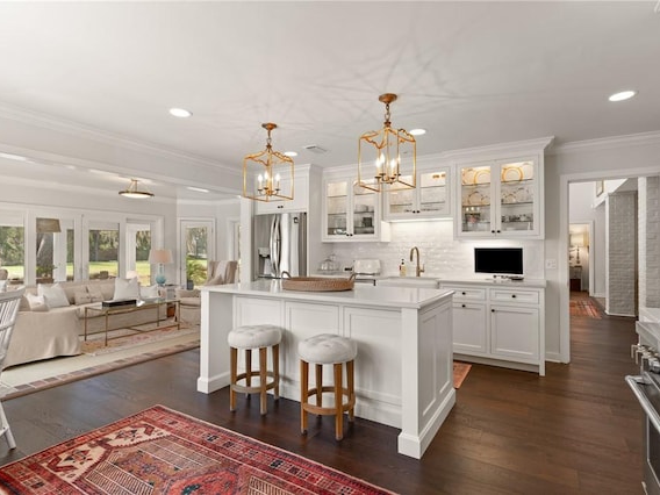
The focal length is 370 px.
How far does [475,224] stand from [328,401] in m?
2.73

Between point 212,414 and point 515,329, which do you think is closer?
point 212,414

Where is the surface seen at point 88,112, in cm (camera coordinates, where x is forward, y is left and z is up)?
(332, 212, 119)

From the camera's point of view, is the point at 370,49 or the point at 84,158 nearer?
the point at 370,49

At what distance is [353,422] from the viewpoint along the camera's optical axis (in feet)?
9.03

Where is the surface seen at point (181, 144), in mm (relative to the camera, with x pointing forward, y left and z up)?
(4295, 1696, 1182)

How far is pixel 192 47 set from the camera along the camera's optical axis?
2.24m

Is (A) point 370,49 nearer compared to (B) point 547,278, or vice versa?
(A) point 370,49

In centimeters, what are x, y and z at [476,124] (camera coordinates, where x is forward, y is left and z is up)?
(352, -142, 118)

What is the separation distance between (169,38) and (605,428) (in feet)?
12.7

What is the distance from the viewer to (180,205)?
9.23 meters

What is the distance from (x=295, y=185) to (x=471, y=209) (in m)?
2.47

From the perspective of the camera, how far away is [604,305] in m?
8.12

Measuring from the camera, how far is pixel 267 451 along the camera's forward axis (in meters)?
2.38

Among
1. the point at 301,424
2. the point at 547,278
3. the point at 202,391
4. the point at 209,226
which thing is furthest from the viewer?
the point at 209,226

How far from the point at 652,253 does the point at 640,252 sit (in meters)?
0.37

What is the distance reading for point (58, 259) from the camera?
288 inches

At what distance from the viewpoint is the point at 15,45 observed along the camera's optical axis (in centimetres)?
228

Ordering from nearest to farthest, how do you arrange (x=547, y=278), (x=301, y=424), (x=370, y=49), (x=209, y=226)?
(x=370, y=49)
(x=301, y=424)
(x=547, y=278)
(x=209, y=226)

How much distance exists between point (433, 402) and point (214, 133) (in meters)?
3.26

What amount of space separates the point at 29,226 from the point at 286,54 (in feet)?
22.7

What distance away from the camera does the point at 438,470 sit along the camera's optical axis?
7.08ft

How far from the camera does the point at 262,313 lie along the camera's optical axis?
11.2 ft
